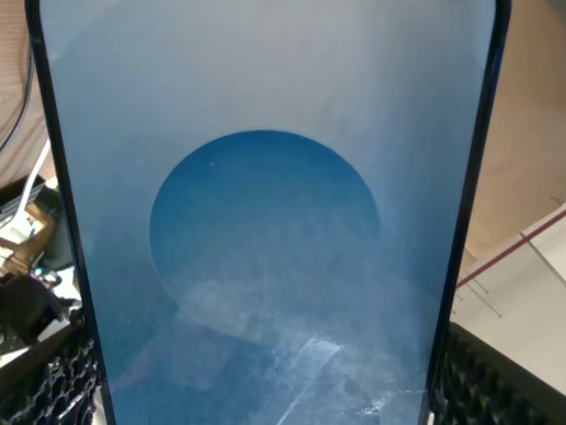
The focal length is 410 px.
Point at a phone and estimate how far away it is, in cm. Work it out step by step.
Location: (269, 94)
Opposite edges: (62, 195), (472, 195)
Span in pixels = 472 - 62 = 410 px
Real span ≈ 7.6 cm
Distance from the camera = focal length * real span / span in pixels = 410 * 7.6 / 410 = 7.6 cm
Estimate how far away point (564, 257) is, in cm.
254.8
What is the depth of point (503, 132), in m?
0.829
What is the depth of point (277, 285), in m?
0.083
